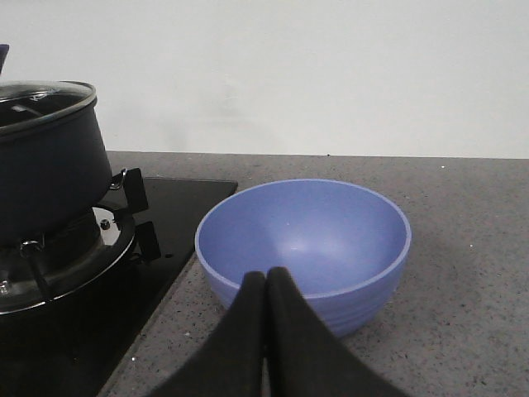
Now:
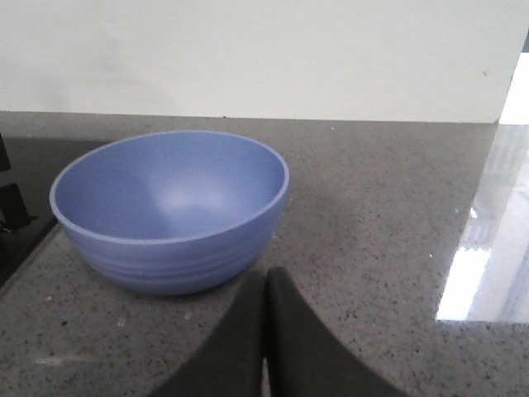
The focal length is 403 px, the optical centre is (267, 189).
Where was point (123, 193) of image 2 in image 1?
[249, 239]
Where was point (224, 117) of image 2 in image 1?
[328, 155]
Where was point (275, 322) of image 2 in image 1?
on the gripper
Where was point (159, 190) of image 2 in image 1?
[279, 236]
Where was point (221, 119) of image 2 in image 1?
[325, 157]
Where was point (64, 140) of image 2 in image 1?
[188, 179]
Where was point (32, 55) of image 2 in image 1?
[161, 103]
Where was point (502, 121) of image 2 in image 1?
out of view
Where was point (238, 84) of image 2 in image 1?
[343, 124]
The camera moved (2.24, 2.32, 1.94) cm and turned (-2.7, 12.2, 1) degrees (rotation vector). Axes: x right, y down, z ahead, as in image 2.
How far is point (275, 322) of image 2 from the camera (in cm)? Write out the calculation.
Match in image 1: it moves with the camera, so can't triangulate
Estimated depth: about 8.6 cm
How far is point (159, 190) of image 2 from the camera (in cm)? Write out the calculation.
Match in image 1: (279, 236)
Lens distortion: small
Corrected for the turn = (279, 236) rotated by (2.7, -12.2, -1) degrees = (193, 218)
Disparity in x = 193 - 159 = 34 px
Pixels from centre = 193 - 267 = -74 px
Depth = (focal length * move right - pixels from centre * move ahead) / disparity = (403 * 2.24 - (-74) * 1.94) / 34 = (902.72 - (-143.56)) / 34 = 1046.28 / 34 = 30.8 cm
